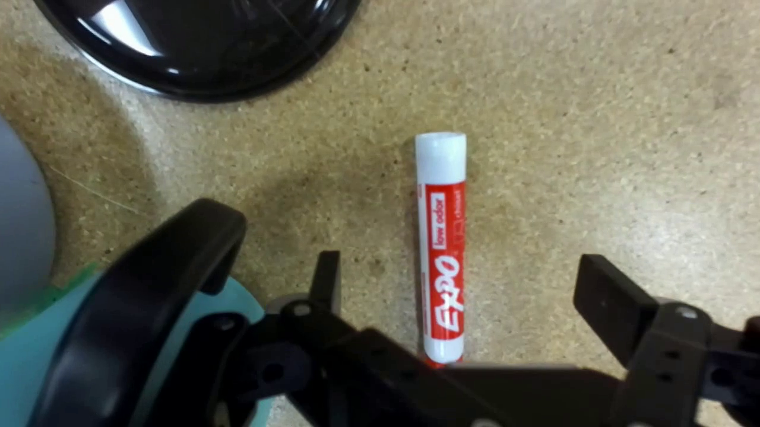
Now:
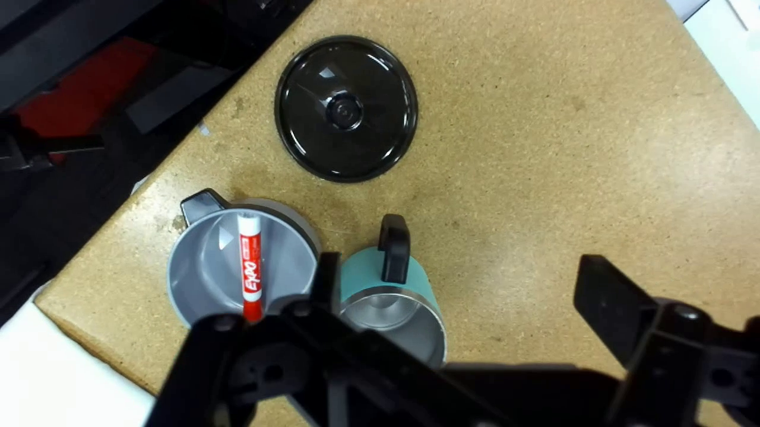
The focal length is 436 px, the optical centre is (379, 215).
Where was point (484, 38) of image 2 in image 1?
out of view
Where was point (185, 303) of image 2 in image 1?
out of view
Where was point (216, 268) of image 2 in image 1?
out of view
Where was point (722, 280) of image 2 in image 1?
out of view
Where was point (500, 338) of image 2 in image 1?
out of view
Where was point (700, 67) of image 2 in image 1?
out of view
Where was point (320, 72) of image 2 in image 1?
out of view
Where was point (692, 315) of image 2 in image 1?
on the gripper
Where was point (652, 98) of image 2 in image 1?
out of view
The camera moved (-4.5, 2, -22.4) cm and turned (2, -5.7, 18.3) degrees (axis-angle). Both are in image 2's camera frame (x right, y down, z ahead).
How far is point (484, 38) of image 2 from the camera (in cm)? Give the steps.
In image 1: out of view, so can't triangulate
Depth ≈ 36.9 cm
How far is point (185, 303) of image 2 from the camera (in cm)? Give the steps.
In image 1: out of view, so can't triangulate
Depth ≈ 36.9 cm
